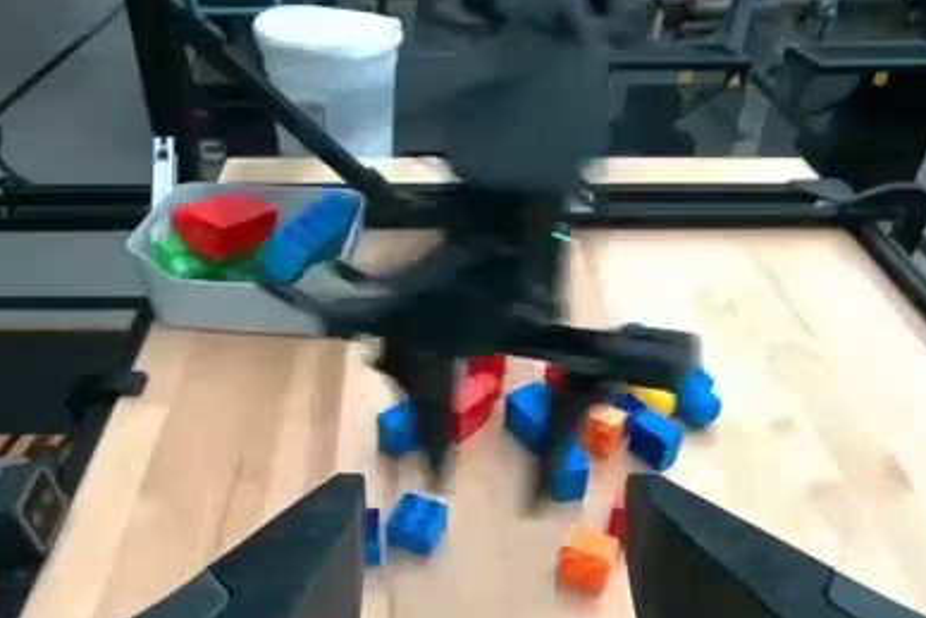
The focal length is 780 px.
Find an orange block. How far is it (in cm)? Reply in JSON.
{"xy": [585, 564], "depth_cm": 47.7}
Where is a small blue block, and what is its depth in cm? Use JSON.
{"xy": [652, 428], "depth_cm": 56.2}
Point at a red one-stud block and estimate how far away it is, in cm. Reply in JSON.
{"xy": [223, 225], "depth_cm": 68.5}
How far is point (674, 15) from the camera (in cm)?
398.1
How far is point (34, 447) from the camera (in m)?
1.767
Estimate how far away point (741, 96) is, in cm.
249.7
